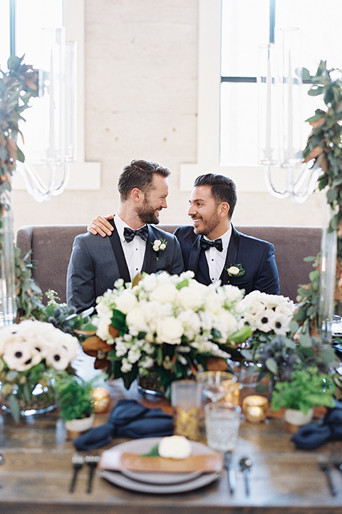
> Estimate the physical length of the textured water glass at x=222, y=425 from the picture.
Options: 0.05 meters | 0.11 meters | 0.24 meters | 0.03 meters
0.11 meters
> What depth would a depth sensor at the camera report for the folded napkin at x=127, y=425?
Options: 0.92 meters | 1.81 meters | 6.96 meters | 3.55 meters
1.81 meters
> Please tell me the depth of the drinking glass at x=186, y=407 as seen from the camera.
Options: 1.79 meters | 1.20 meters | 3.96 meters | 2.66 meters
1.79 meters
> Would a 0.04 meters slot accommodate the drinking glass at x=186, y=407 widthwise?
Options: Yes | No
No
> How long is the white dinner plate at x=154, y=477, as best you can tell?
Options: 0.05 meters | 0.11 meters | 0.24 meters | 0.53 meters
0.24 meters
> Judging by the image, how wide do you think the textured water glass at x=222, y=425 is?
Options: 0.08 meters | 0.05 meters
0.08 meters
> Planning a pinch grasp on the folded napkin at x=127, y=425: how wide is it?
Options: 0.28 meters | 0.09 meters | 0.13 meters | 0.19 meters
0.09 meters
